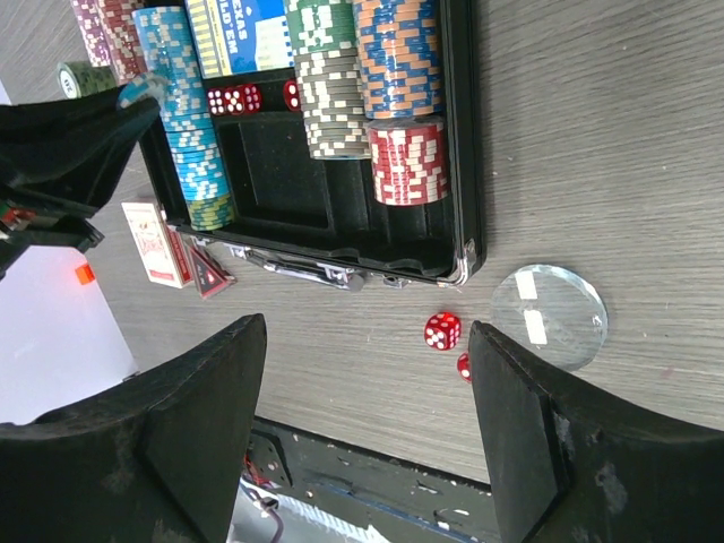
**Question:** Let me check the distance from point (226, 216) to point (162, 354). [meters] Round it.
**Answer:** ~0.37 m.

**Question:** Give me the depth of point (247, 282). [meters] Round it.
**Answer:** ~0.46 m.

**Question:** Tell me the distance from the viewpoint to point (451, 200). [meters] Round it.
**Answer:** ~0.25 m.

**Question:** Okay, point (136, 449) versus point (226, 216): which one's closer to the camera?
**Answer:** Point (136, 449).

